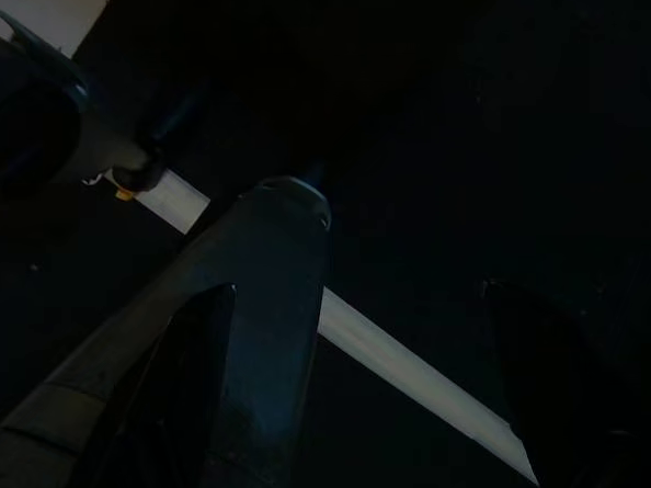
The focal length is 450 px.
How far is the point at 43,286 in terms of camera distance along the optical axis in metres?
0.588

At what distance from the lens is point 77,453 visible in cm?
8.4

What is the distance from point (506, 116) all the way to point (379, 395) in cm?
37.1

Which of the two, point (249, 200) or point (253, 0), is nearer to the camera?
point (249, 200)

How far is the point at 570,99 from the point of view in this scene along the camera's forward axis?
48.3cm

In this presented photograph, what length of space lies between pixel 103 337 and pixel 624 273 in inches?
22.84

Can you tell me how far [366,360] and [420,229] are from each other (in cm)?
17.9

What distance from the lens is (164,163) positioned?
0.513 metres

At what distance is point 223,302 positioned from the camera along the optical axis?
0.101 m

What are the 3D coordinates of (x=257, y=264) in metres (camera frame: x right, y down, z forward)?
(-0.024, 0.007, 0.154)

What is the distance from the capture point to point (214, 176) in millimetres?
517

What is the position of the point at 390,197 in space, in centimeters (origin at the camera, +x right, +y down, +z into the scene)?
(7.6, -5.4, 51.9)

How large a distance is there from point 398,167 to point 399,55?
12.2 cm

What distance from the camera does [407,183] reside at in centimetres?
51.4

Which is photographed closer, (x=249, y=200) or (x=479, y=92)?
(x=249, y=200)

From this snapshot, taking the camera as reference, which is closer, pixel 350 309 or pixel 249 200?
pixel 249 200

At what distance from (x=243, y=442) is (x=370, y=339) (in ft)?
1.543

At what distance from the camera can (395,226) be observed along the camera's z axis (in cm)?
52.6

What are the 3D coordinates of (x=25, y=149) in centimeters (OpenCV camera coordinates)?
(-16.0, -5.0, 23.5)

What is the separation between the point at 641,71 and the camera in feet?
1.547

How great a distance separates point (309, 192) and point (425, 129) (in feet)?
0.877
